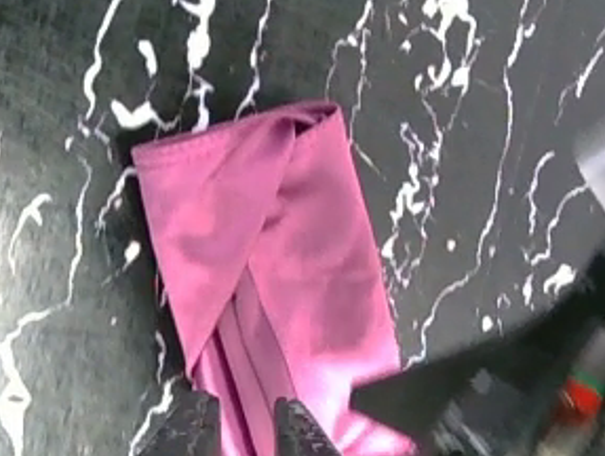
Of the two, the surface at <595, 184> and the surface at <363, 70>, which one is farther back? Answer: Looks like the surface at <363, 70>.
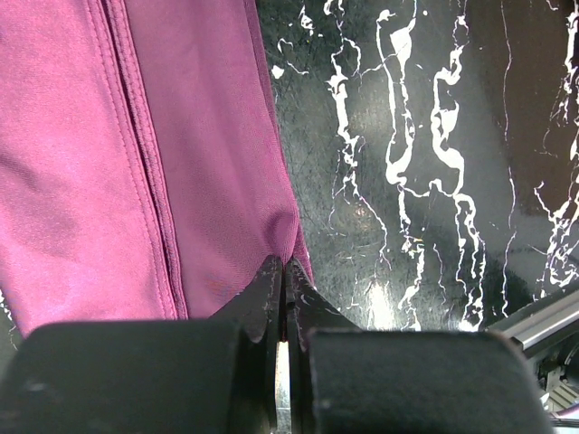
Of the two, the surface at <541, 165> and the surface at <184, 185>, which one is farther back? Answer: Looks like the surface at <541, 165>.
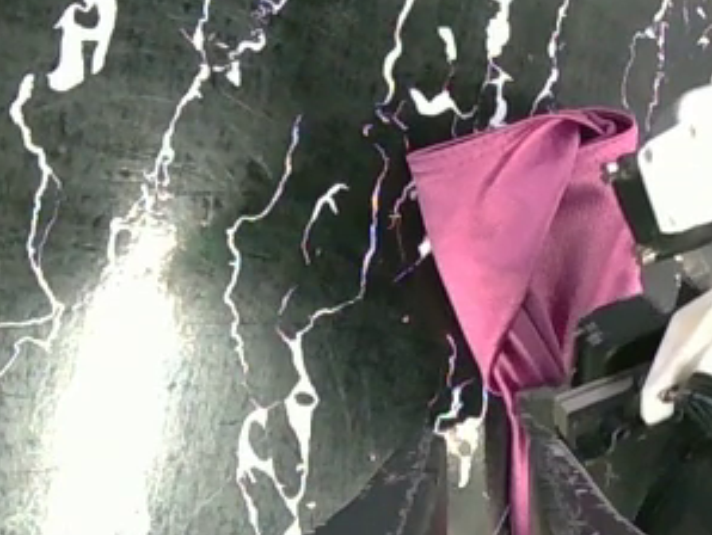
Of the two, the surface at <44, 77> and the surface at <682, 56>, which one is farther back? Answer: Looks like the surface at <682, 56>.
